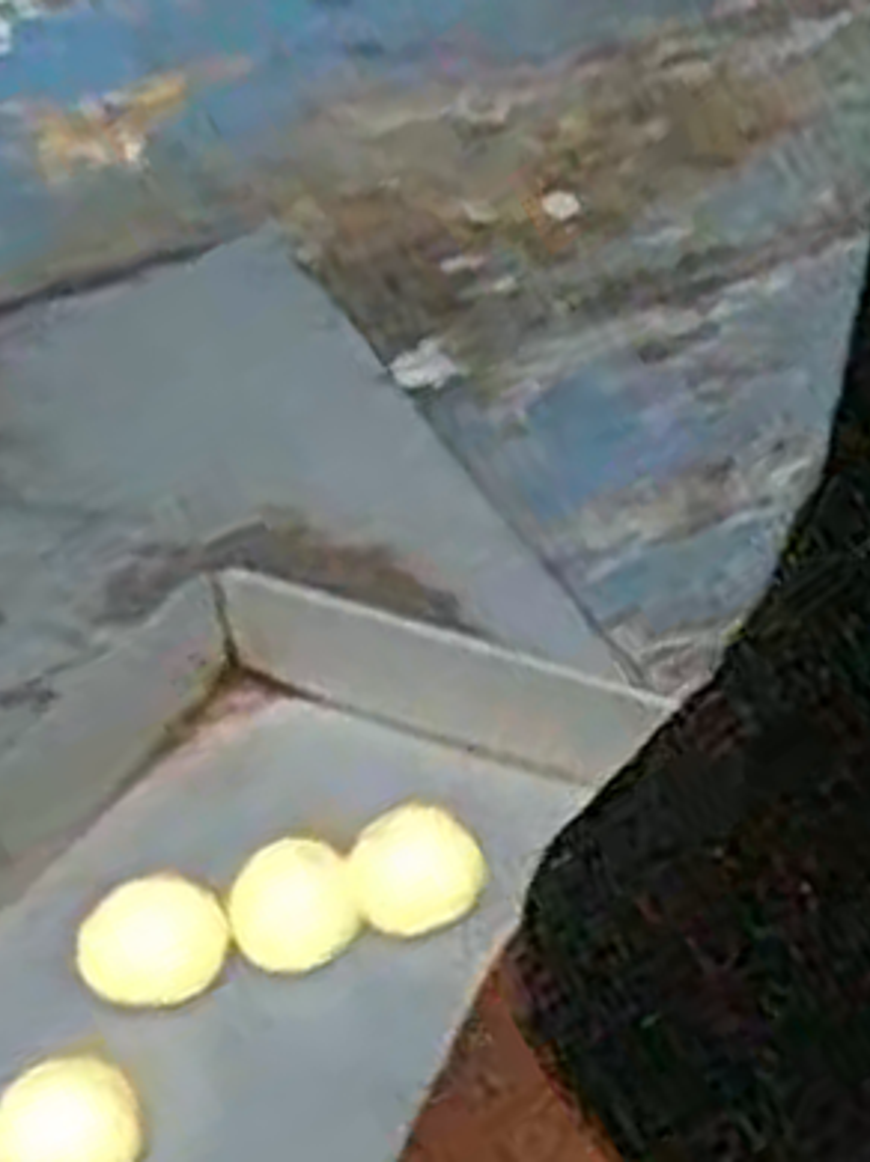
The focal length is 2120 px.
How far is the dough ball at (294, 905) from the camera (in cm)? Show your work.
Endpoints: (225, 910), (361, 910)
True size ≈ 5.3 cm
Size in pixels = 361 - 225 = 136 px
Distance from the camera = focal length × true size / size in pixels = 2120 × 5.3 / 136 = 82.6 cm
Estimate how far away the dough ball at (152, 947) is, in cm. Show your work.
Endpoints: (74, 941), (231, 940)
True size ≈ 6.0 cm
Size in pixels = √((231 - 74)² + (941 - 940)²) = 157 px
Distance from the camera = focal length × true size / size in pixels = 2120 × 6.0 / 157 = 81.0 cm
